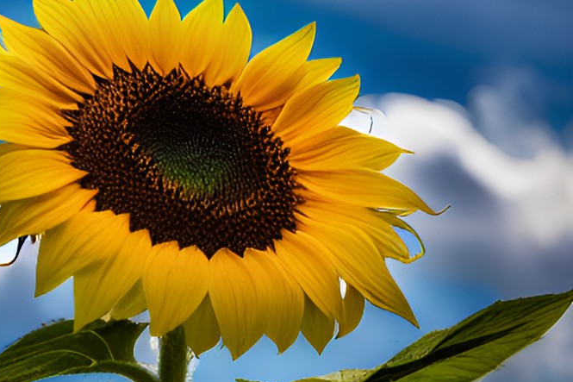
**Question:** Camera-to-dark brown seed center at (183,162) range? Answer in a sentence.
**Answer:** It's roughly 74.4 cm from the lens.

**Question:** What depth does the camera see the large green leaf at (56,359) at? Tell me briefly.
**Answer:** Somewhere near 68.9 cm.

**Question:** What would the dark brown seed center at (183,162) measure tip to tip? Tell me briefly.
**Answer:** 10.0 cm, roughly.

